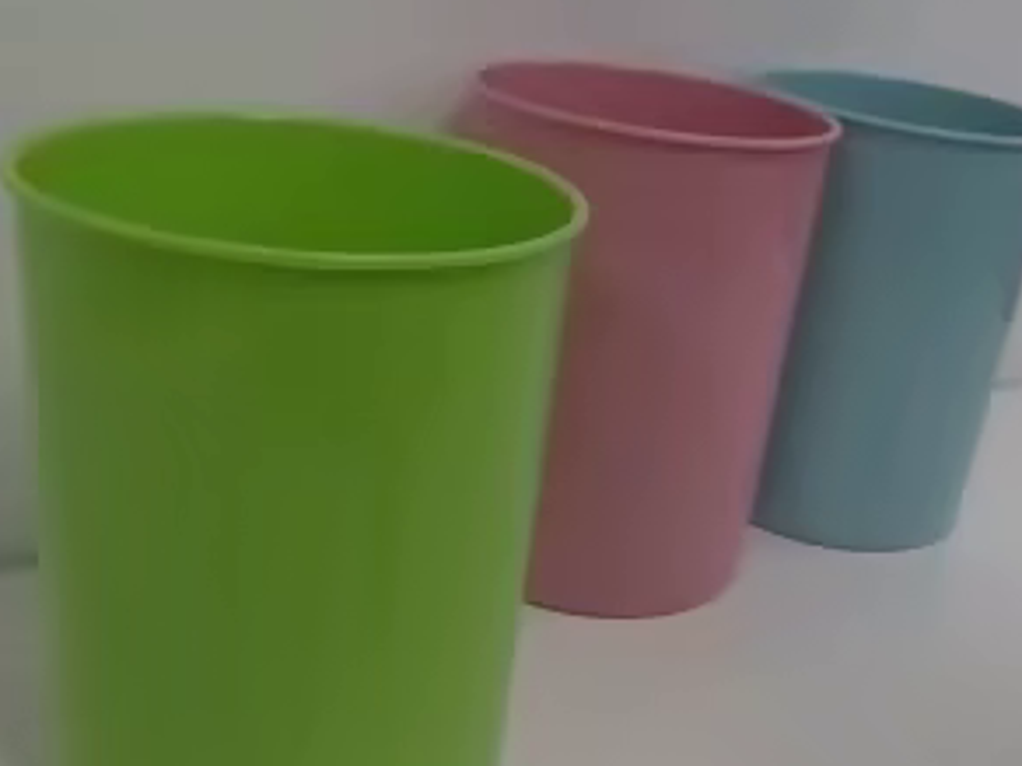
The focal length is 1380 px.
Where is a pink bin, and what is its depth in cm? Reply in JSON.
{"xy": [687, 285], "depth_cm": 56.2}
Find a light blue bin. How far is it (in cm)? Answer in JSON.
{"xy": [925, 229], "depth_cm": 64.7}
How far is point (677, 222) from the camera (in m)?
0.547
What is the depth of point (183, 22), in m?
0.548
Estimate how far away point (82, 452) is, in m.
0.367
